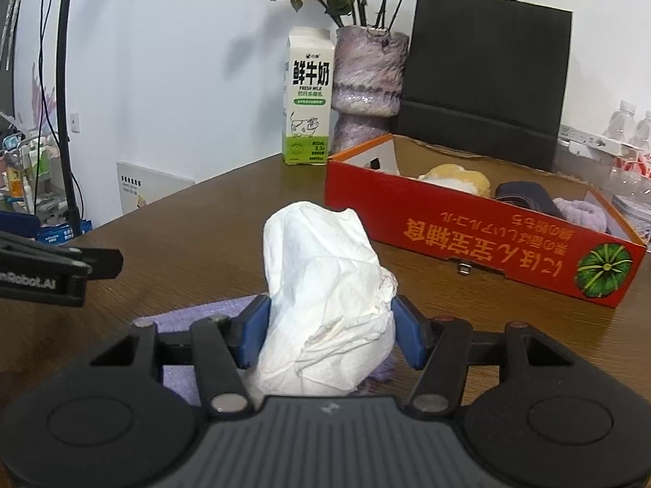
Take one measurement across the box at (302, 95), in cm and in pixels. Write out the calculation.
Actual size ≈ 7.7 cm
Opposite edges: (283, 94), (331, 97)
Apparent size = √((331 − 283)² + (97 − 94)²) = 48 px
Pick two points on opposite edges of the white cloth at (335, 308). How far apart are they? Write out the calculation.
Actual size ≈ 5.0 cm
Opposite edges: (271, 300), (392, 316)
Apparent size = √((392 − 271)² + (316 − 300)²) = 122 px
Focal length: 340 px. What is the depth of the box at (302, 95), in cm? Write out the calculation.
Depth = focal length × actual size ÷ apparent size = 340 × 7.7 ÷ 48 = 54.5 cm
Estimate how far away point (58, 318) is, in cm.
18.1
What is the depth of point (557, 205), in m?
0.344
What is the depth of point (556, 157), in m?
0.443
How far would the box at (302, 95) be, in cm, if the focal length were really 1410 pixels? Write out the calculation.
Depth = focal length × actual size ÷ apparent size = 1410 × 7.7 ÷ 48 = 226.2 cm
